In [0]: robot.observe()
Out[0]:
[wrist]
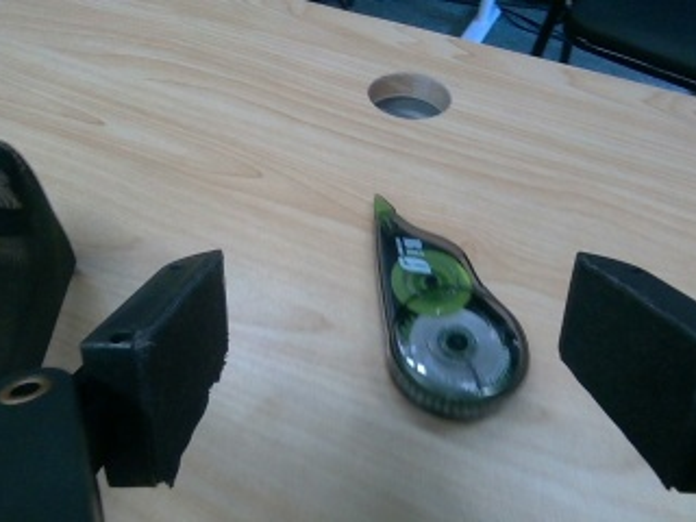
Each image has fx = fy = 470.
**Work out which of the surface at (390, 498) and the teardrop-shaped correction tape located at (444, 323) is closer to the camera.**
the surface at (390, 498)

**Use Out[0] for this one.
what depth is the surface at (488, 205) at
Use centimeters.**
22.8 centimeters

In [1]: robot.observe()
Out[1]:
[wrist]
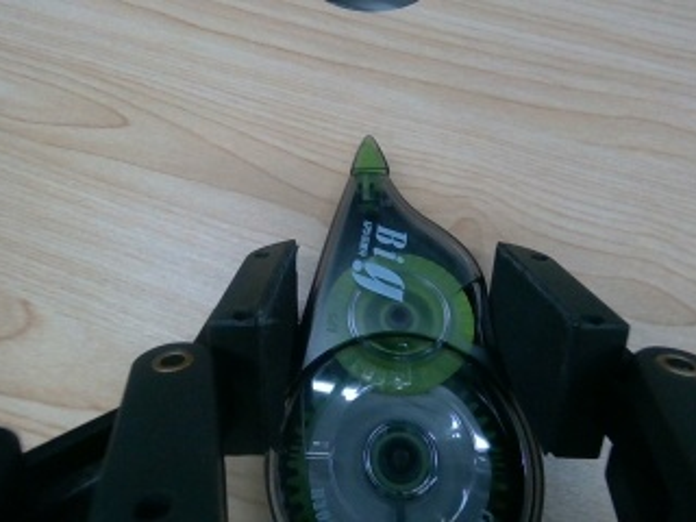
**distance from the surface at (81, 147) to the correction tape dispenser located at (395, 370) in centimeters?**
11.7 centimeters

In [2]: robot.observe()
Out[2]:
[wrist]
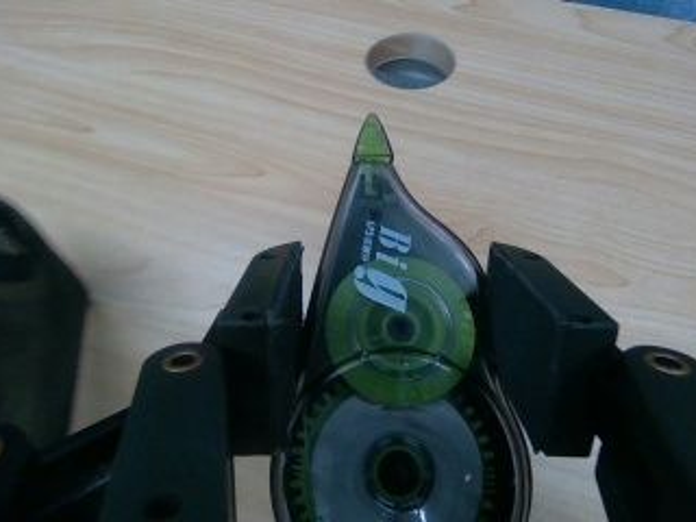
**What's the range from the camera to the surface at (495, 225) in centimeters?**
20.4 centimeters

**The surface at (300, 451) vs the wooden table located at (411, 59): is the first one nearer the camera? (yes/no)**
yes

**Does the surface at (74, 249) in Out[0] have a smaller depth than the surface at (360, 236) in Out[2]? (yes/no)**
no

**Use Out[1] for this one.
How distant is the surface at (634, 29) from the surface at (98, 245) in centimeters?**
18.7 centimeters

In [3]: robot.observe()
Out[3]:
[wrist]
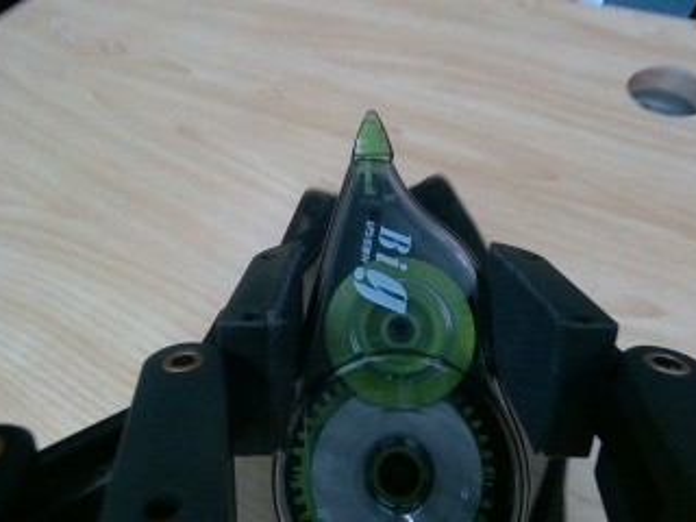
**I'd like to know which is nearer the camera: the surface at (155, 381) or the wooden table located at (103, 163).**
the surface at (155, 381)

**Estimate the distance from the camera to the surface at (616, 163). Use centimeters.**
27.3 centimeters

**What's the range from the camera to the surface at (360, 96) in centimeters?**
32.6 centimeters

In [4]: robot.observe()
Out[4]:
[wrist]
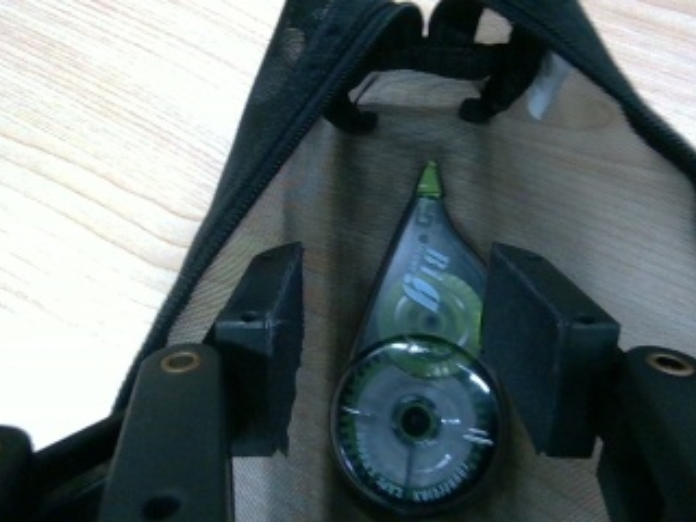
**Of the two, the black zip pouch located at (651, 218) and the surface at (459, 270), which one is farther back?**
the black zip pouch located at (651, 218)

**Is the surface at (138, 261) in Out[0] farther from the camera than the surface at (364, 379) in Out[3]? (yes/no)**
yes

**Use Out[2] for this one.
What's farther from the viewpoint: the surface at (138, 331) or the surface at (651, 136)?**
the surface at (651, 136)

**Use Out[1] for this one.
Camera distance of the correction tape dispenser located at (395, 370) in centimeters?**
8.0 centimeters

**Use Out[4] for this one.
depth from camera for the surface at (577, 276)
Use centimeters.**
14.9 centimeters

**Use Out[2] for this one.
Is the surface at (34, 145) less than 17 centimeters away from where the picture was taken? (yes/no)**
no

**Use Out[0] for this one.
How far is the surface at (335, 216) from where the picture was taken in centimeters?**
21.9 centimeters

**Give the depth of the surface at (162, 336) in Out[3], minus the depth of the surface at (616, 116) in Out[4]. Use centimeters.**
7.8 centimeters

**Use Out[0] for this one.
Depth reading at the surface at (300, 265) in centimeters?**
20.0 centimeters

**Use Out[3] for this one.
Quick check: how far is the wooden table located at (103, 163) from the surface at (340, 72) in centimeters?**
17.6 centimeters

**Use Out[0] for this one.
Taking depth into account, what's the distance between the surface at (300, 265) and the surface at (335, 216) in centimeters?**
3.3 centimeters

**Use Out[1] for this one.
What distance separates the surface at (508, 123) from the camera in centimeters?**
14.2 centimeters

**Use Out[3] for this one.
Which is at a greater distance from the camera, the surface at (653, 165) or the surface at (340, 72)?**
the surface at (340, 72)

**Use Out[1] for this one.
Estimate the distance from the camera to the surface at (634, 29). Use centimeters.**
16.4 centimeters

